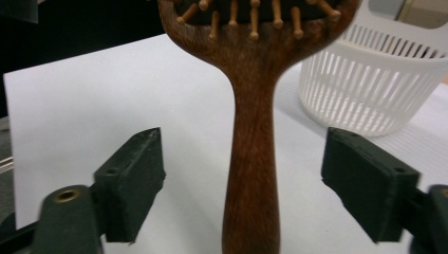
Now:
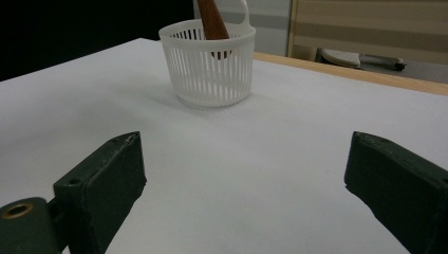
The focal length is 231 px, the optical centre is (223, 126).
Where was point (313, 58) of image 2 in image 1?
hidden
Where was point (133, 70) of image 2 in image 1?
hidden
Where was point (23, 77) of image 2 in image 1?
[127, 47]
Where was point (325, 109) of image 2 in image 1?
out of view
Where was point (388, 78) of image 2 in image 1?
out of view
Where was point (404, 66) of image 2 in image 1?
out of view
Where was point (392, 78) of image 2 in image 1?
out of view
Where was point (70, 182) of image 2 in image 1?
on the gripper
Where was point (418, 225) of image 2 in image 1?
on the gripper
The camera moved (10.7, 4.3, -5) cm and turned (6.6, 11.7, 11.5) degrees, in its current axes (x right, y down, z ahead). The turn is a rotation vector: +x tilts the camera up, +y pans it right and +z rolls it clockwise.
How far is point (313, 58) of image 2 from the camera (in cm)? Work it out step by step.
Match in image 1: hidden, so can't triangulate
Estimated depth ≈ 189.7 cm
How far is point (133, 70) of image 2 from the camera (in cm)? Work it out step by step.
Match in image 1: hidden, so can't triangulate
Estimated depth ≈ 46.6 cm
